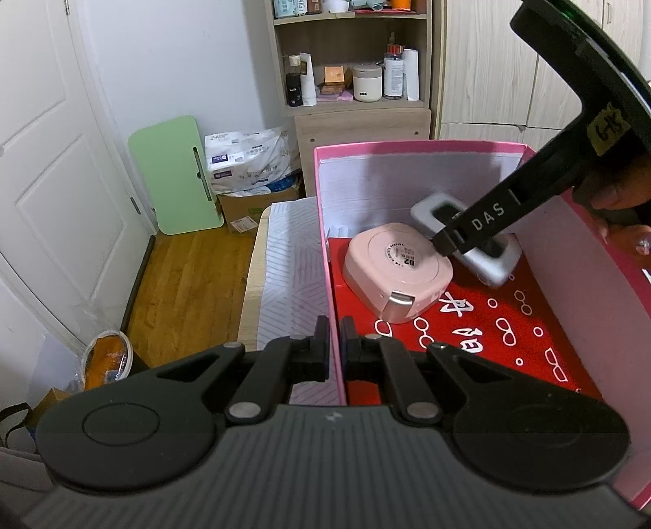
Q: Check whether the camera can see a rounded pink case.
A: Yes
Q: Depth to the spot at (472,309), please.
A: Around 23.1 cm
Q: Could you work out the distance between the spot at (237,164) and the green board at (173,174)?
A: Around 44.5 cm
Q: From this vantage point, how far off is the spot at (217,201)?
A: Around 139.9 cm
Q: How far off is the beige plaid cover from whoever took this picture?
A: Not in the image
